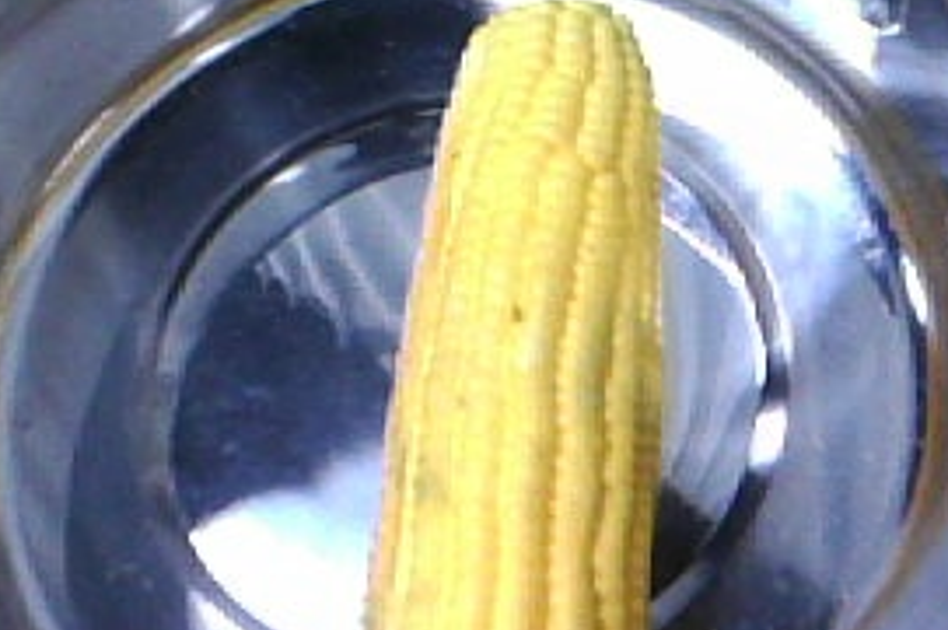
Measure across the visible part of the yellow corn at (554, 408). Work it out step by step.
Real span ≈ 4.6 cm
Edges: (388, 397), (664, 416)
Apparent span = √((664 − 388)² + (416 − 397)²) = 277 px
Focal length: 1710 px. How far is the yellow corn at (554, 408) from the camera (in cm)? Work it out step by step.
Distance from the camera = focal length × real span ÷ apparent span = 1710 × 4.6 ÷ 277 = 28.4 cm
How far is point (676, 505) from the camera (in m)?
0.352
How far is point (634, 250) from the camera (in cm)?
29.7
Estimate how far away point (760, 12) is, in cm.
33.8
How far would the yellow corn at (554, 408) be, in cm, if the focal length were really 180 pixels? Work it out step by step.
Distance from the camera = focal length × real span ÷ apparent span = 180 × 4.6 ÷ 277 = 3.0 cm
